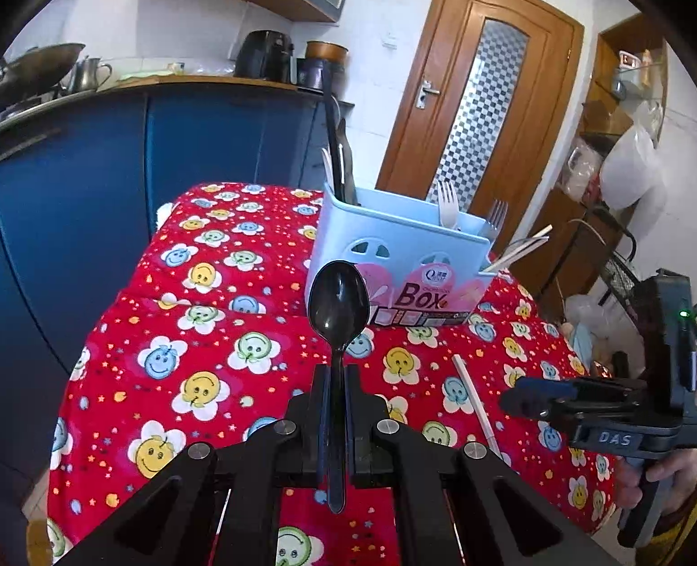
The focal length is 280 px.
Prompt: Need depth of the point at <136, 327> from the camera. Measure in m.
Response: 0.18 metres

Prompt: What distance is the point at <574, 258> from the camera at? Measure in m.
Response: 0.72 metres

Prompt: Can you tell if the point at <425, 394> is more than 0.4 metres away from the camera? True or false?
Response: false

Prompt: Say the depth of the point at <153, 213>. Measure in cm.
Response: 57 centimetres

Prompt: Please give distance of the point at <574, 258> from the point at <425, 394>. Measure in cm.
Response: 89 centimetres

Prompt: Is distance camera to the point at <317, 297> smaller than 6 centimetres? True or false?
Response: false

